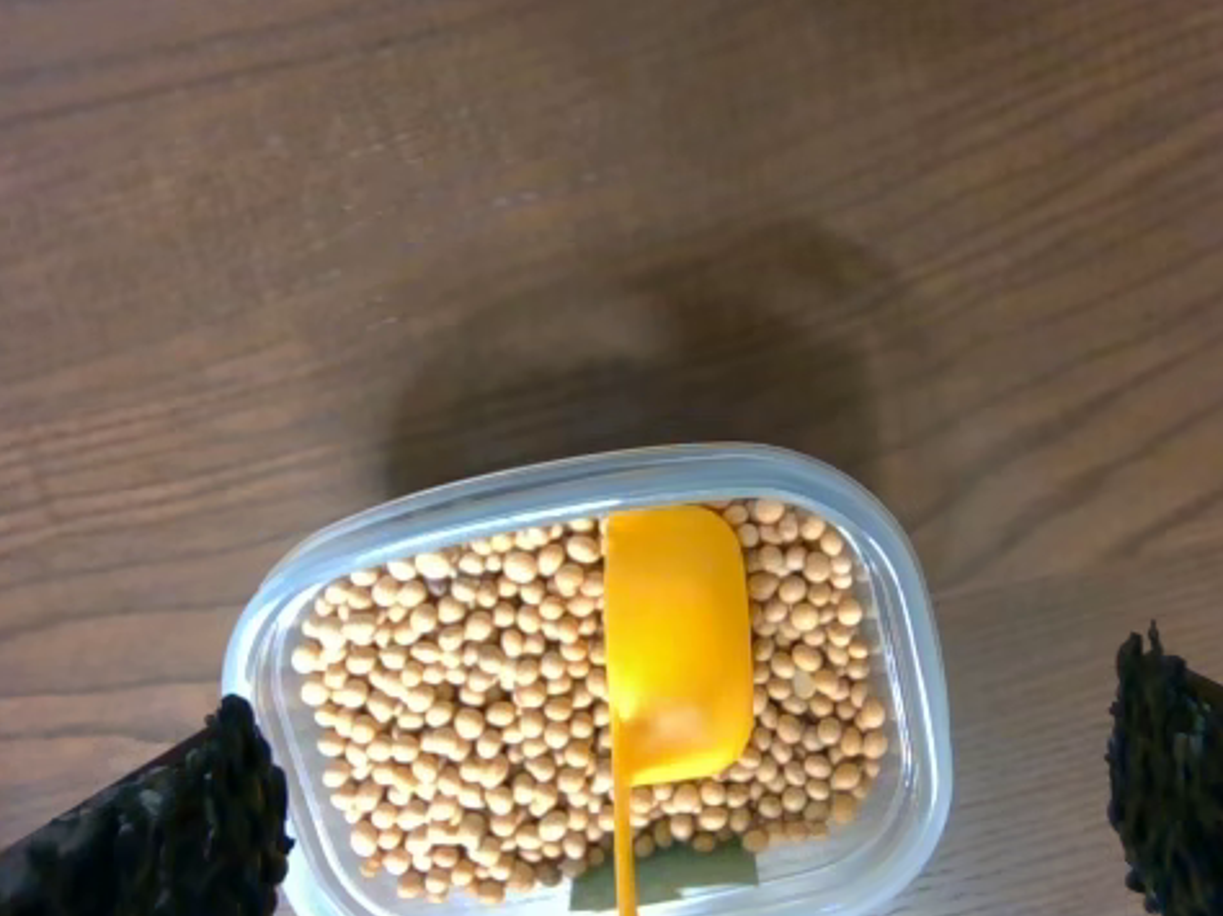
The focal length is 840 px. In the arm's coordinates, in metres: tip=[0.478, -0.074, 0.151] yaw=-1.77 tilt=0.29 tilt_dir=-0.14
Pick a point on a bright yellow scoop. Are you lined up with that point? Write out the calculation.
Bright yellow scoop: at (674, 576)
Where the gripper would land: (672, 550)
Error right in the image ≈ 0.001 m
Error up in the image ≈ -0.006 m
Image right, in the arm's axes = (cos(yaw), sin(yaw)) = (cos(-1.77), sin(-1.77)) = (-0.198, -0.980)
Image up, in the arm's axes = (-sin(yaw), cos(yaw)) = (0.980, -0.198)
Move = error right · image right + error up · image up = 0.001 · (-0.198, -0.980) + (-0.006) · (0.980, -0.198) = (-0.006, 0.000) m
Target = tip + move = (0.478, -0.074) + (-0.006, 0.000) = (0.472, -0.074) m
Distance to move = √((-0.006)² + 0.000²) = 0.006 m
Lined up (within 0.02 m)? 0.006 < 0.02, so yes
